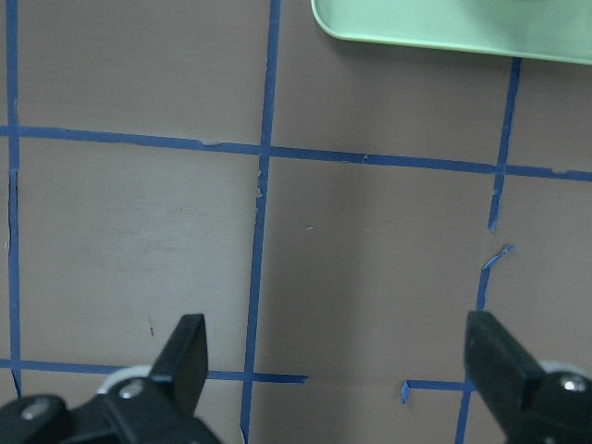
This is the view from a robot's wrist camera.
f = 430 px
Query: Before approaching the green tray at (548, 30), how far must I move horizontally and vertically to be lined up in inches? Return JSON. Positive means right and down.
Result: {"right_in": 8.6, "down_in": -6.5}
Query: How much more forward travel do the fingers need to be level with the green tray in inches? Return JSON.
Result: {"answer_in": 12.0}
